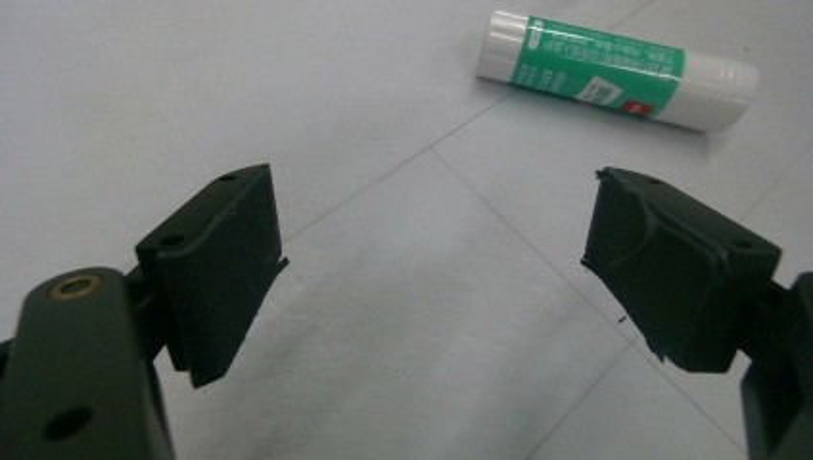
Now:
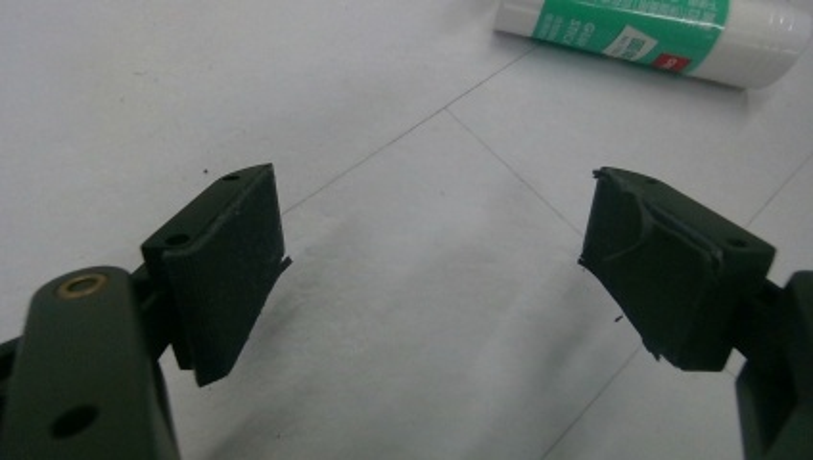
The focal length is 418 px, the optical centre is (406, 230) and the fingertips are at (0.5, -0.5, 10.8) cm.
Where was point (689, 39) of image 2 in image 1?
[651, 88]
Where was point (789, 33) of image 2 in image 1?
[738, 86]
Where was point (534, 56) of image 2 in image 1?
[512, 100]
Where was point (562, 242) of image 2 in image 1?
[534, 273]
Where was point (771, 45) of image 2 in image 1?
[723, 95]
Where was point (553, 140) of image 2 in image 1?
[529, 179]
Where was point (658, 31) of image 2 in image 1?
[623, 81]
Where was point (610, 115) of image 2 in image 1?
[582, 156]
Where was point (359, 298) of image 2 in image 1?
[347, 323]
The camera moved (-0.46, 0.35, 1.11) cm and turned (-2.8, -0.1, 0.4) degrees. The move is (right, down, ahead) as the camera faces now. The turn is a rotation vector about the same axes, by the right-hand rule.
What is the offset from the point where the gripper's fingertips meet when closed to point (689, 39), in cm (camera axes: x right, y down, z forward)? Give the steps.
Match in image 1: (651, 88)
Lens distortion: small
Without the rotation = (651, 88) rotated by (2.8, 0.1, -0.4) degrees = (655, 63)
Disparity in x = 655 - 689 = -34 px
Pixels from centre = 655 - 406 = 249 px
Depth = (focal length * move right - pixels from centre * move ahead) / disparity = (418 * (-0.46) - 249 * 1.11) / (-34) = (-192.28 - 276.39) / (-34) = -468.67 / (-34) = 13.8 cm
Right of the camera = (x - centre x) * depth / focal length = (689 - 406) * 13.8 / 418 = 9.3 cm
Down from the camera = (y - centre y) * depth / focal length = (39 - 230) * 13.8 / 418 = -6.3 cm
Offset = (right, down, depth) - fingertips = (9.3, -6.3, 13.8) - (0.5, -0.5, 10.8) = (8.8, -5.8, 3.0) cm
Is that point where the fingertips would close? no
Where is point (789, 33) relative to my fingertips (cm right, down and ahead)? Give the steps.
Match in image 1: (738, 86)
Lens distortion: small
Without the rotation = (738, 86) rotated by (2.8, 0.1, -0.4) degrees = (744, 60)
Disparity in x = 744 - 789 = -45 px
Pixels from centre = 744 - 406 = 338 px
Depth = (focal length * move right - pixels from centre * move ahead) / disparity = (418 * (-0.46) - 338 * 1.11) / (-45) = (-192.28 - 375.18) / (-45) = -567.46 / (-45) = 12.6 cm
Right of the camera = (x - centre x) * depth / focal length = (789 - 406) * 12.6 / 418 = 11.5 cm
Down from the camera = (y - centre y) * depth / focal length = (33 - 230) * 12.6 / 418 = -5.9 cm
Offset = (right, down, depth) - fingertips = (11.5, -5.9, 12.6) - (0.5, -0.5, 10.8) = (11.0, -5.4, 1.8) cm
Is that point where the fingertips would close? no
